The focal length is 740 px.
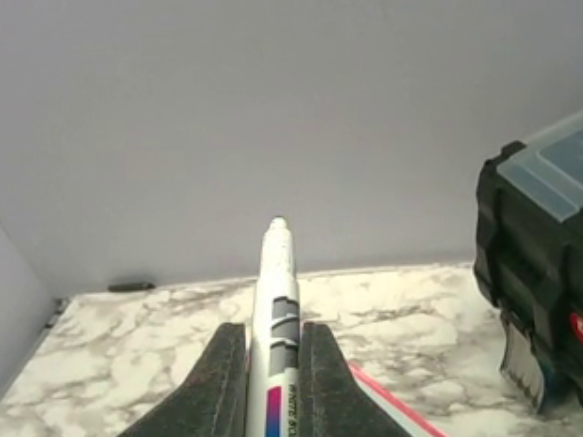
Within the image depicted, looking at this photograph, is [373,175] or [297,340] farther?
[373,175]

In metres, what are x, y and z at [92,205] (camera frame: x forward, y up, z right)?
(1.017, 0.017, -0.272)

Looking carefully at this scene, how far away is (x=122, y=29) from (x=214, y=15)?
0.114 m

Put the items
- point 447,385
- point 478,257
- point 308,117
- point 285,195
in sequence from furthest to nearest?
point 285,195
point 308,117
point 447,385
point 478,257

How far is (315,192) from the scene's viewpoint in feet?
2.922

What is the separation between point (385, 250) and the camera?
3.008 feet

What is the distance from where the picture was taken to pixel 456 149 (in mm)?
798

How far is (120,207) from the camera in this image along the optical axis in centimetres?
100.4

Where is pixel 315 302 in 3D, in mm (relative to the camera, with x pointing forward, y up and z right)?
(915, -105, 31)

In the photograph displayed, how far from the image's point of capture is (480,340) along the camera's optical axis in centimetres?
76.8

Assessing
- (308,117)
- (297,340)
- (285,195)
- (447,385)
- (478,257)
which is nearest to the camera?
(297,340)

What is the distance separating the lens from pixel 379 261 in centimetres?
93.0

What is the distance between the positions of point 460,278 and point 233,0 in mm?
400

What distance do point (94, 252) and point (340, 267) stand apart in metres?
0.370

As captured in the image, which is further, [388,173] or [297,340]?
[388,173]

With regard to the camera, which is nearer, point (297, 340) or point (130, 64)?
point (297, 340)

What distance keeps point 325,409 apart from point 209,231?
2.926 ft

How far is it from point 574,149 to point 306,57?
296 millimetres

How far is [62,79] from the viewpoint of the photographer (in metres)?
0.891

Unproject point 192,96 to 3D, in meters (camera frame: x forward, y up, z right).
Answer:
(0.854, 0.139, -0.113)

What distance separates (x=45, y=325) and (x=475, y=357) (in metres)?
0.692

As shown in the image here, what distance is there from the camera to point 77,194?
1012 millimetres

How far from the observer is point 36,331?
1138 millimetres
